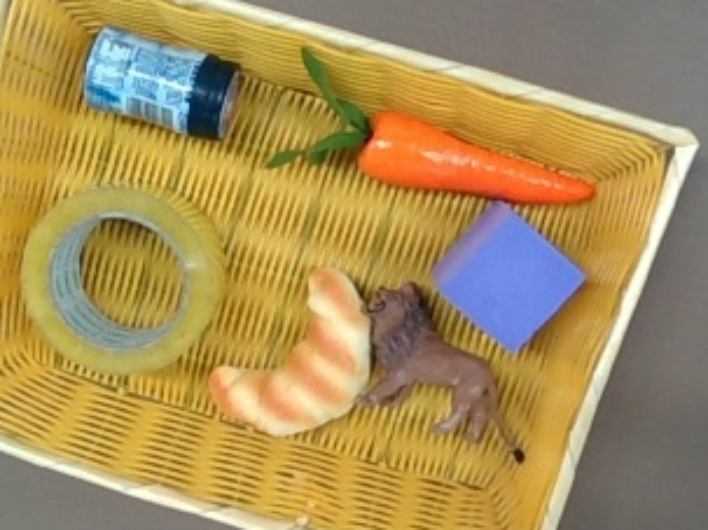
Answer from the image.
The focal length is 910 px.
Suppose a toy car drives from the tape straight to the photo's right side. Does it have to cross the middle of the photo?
yes
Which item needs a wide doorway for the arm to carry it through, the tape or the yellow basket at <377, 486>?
the yellow basket
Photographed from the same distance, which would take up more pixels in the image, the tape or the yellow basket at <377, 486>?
the yellow basket
